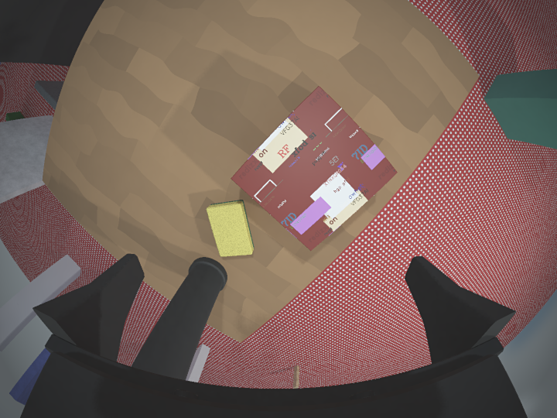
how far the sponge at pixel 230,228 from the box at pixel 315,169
Just about 19.9 cm.

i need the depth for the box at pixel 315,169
I'd say 31.6 cm.

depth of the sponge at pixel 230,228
42.3 cm, roughly.

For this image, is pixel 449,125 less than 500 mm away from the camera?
no

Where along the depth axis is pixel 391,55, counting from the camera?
31.1 cm or so.

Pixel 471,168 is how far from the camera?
Estimated at 119.3 cm.

